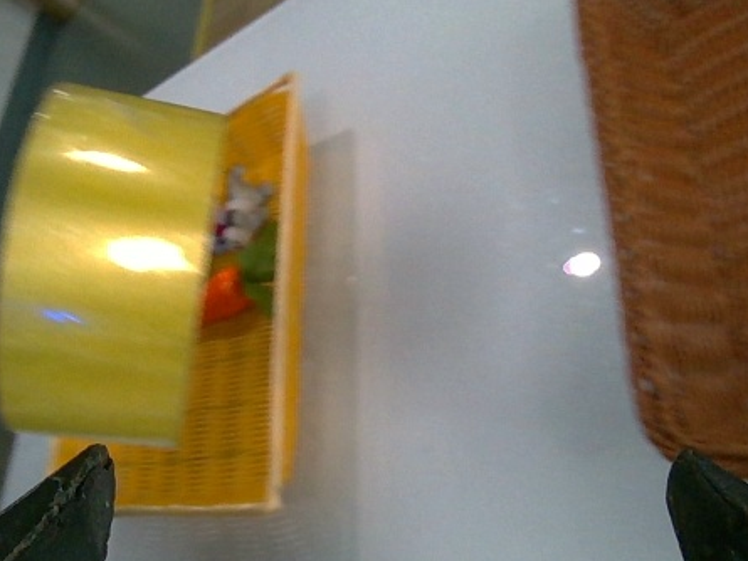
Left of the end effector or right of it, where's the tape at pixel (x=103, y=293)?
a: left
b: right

a

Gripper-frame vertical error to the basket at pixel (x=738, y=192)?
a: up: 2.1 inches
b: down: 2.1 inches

b

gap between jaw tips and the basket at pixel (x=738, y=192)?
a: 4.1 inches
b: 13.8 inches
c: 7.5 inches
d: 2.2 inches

b

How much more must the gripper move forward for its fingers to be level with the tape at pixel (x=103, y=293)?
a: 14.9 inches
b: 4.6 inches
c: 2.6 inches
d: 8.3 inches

c

